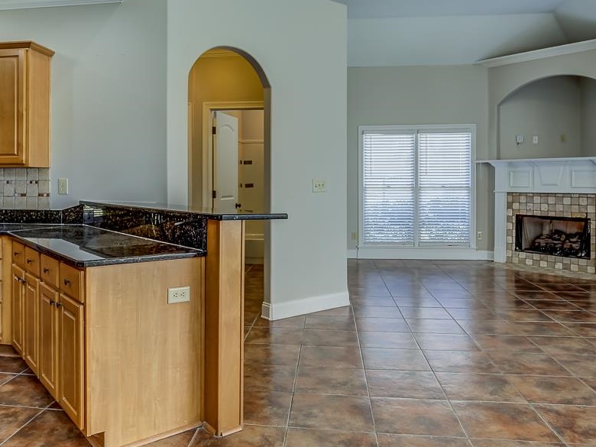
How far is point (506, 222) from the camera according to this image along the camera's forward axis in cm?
758

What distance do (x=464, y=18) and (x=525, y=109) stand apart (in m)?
1.73

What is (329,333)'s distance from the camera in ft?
13.4

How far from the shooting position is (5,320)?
3310 mm

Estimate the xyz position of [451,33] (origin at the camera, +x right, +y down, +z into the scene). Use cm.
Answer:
(207, -260, 699)

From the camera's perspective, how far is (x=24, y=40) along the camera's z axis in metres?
3.82

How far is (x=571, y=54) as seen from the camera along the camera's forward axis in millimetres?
6756

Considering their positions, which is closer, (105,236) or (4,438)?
(4,438)

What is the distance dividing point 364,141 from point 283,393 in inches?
214

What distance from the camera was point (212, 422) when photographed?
2.48 m

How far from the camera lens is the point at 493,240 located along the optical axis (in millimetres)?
7702

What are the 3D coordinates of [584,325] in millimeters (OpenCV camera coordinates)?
(2352, 831, 4510)

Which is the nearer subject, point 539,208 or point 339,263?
point 339,263

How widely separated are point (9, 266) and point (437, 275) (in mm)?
4940

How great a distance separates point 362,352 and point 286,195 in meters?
1.47

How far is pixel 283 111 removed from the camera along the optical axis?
437 centimetres

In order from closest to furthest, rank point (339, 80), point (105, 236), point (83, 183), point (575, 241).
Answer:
point (105, 236)
point (83, 183)
point (339, 80)
point (575, 241)

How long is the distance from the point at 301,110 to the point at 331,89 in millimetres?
401

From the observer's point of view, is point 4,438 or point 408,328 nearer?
point 4,438

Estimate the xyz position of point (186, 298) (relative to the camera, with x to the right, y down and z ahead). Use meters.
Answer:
(-0.54, 0.36, 2.44)

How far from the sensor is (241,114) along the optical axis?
7135mm

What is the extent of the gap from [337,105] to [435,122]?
3.45 meters

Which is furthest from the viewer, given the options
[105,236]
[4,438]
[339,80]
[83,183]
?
[339,80]
